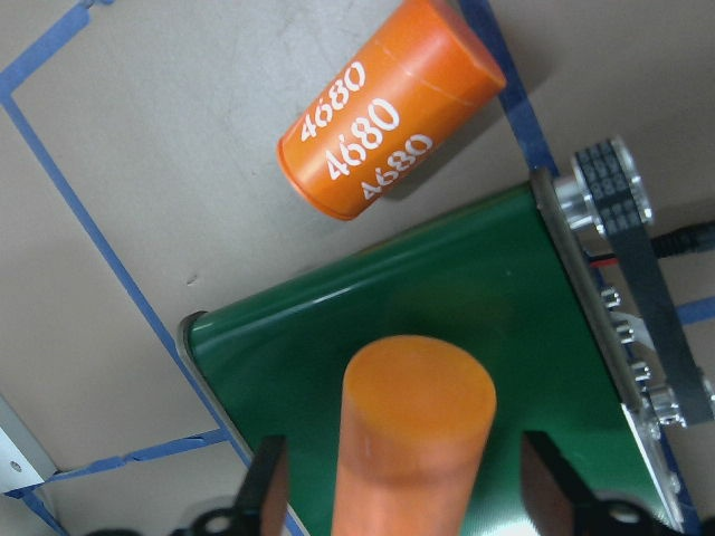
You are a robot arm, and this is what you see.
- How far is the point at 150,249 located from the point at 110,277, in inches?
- 1.6 in
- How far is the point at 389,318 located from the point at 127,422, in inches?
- 10.7 in
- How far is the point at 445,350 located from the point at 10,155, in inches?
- 11.0 in
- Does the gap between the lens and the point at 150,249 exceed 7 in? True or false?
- true
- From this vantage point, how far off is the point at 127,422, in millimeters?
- 369 mm
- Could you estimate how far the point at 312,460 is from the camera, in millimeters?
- 221 mm
